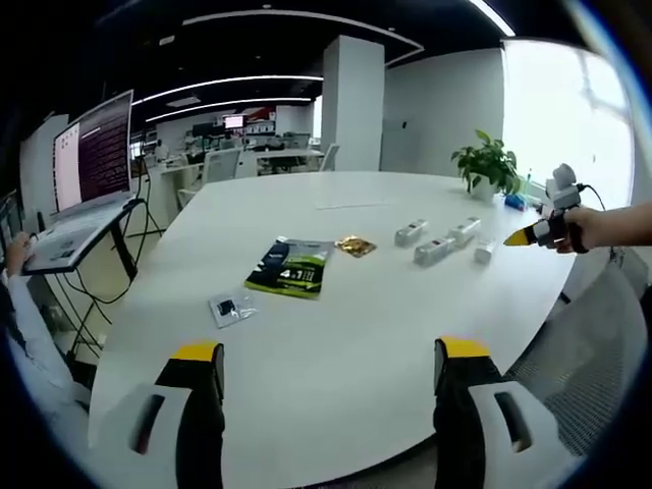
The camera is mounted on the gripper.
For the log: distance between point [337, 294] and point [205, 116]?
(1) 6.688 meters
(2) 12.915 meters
1
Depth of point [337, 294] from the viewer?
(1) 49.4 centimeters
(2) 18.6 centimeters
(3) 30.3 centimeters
3
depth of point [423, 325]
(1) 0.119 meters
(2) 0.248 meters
2
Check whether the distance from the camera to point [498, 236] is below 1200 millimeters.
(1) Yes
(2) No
1
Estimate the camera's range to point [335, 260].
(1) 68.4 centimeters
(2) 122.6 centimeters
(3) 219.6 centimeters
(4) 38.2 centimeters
4
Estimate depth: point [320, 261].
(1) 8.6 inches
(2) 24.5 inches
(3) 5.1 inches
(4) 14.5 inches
4
